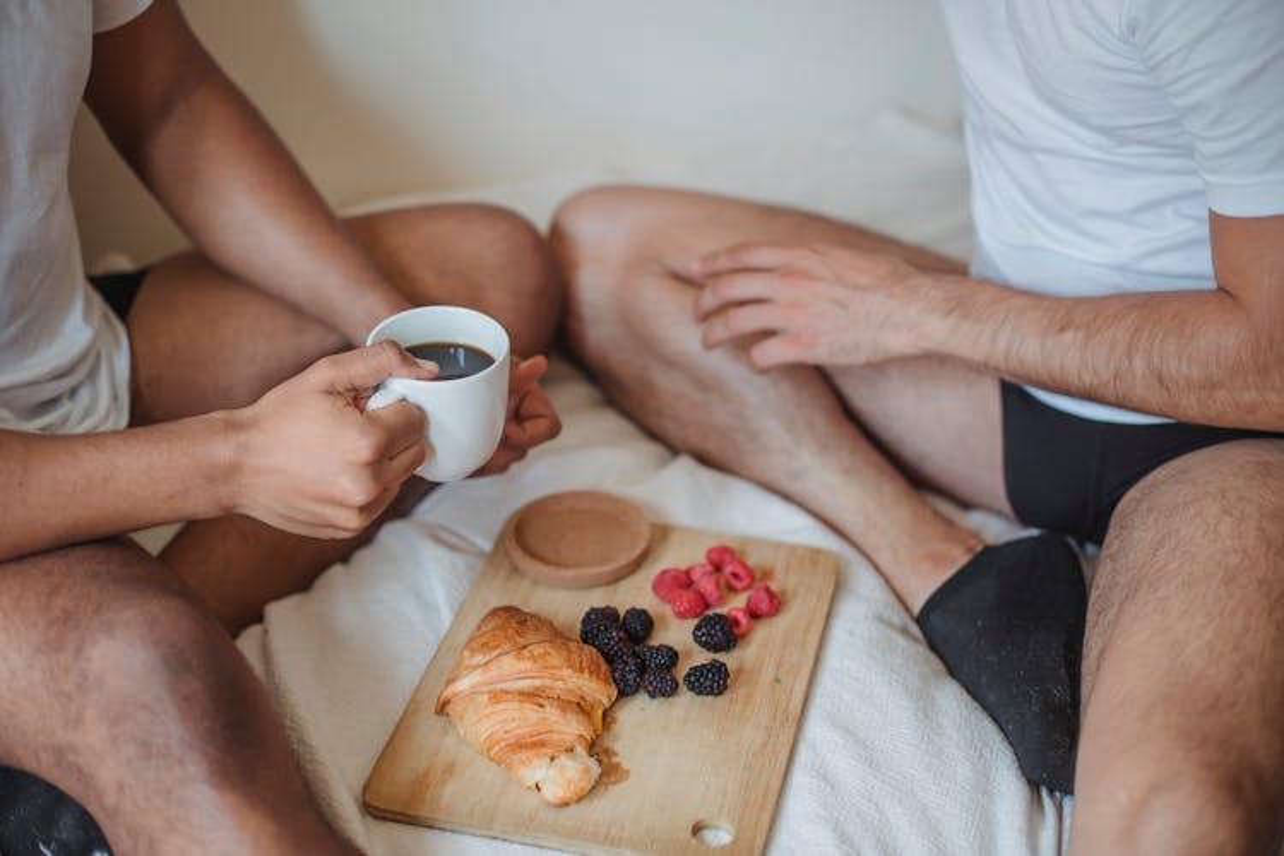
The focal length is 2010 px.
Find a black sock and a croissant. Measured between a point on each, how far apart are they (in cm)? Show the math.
Black sock: pixel (1017, 647), depth: about 125.7 cm
Croissant: pixel (531, 702), depth: about 119.0 cm
Gap in the image plane: about 30.1 cm
Depth gap = 125.7 - 119.0 = 6.7 cm
Total distance = sqrt(gap in the image plane^2 + depth gap^2) = sqrt(30.1^2 + 6.7^2) = 30.8 cm
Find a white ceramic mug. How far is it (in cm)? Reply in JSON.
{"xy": [452, 398], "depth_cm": 111.2}
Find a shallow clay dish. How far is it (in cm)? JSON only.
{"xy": [577, 538], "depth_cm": 136.7}
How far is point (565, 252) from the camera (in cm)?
151.9
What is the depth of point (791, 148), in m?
1.81
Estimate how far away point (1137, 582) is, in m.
1.17
